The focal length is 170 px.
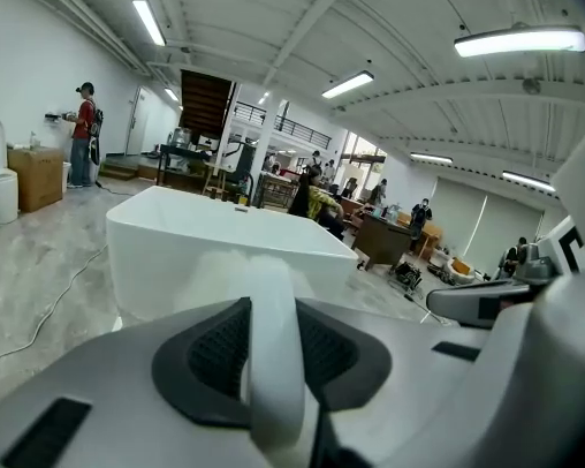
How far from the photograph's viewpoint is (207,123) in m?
4.034

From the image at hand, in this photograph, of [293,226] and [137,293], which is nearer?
[137,293]

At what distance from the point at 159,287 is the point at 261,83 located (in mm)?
4101

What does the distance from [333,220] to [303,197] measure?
0.521 m

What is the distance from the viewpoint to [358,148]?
6.299 meters

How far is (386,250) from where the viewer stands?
250.7 cm

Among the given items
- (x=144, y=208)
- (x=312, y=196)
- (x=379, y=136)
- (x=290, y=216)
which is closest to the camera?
(x=144, y=208)

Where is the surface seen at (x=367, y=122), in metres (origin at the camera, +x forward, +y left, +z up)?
(3.894, -2.049, 2.807)

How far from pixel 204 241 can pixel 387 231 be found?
235.8 centimetres

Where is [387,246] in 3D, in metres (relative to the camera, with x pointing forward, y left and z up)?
(2.473, -1.397, -0.194)

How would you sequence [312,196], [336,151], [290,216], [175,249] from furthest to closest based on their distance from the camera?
1. [336,151]
2. [312,196]
3. [290,216]
4. [175,249]

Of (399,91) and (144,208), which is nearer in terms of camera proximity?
(144,208)

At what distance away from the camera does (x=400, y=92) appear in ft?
7.035

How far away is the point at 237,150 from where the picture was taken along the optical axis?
12.195 ft

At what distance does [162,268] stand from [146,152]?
615.0 centimetres

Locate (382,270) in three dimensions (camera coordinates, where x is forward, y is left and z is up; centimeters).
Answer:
(279.6, -150.1, -61.3)

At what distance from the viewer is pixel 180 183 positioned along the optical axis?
3.030 meters

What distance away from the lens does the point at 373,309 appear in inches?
66.08

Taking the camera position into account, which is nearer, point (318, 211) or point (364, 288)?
point (364, 288)

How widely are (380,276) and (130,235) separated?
9.491 feet

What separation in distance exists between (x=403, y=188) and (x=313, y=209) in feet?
15.907

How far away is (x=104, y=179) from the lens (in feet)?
6.564

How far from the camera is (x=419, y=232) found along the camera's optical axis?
411.7cm
